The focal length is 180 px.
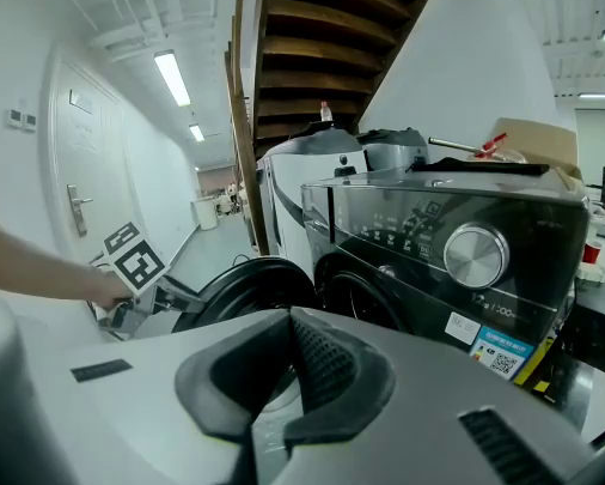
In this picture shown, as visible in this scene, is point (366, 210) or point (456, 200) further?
point (366, 210)

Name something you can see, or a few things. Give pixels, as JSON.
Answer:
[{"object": "door", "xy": [252, 286]}]

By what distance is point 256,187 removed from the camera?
5.680 feet

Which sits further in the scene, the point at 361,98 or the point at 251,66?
the point at 361,98

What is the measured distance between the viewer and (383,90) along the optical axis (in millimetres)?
1332

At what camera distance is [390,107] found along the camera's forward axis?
1.374 metres

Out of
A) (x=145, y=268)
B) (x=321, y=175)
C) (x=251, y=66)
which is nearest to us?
(x=145, y=268)

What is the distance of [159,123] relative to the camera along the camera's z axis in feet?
7.346

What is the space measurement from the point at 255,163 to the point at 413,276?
176.2 centimetres

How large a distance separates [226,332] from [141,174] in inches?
108.11

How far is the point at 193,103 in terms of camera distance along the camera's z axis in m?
2.292

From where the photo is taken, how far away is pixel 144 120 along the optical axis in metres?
1.703

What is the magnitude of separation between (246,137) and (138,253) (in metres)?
1.760

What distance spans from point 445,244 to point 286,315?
19.2 centimetres

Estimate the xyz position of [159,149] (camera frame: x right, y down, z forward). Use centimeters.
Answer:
(-241.9, -151.8, 228.5)

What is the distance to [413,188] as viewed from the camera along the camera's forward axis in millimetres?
202

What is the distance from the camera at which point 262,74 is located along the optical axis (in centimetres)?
101.4

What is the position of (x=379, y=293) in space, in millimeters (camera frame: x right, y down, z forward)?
(145, 99, 329)
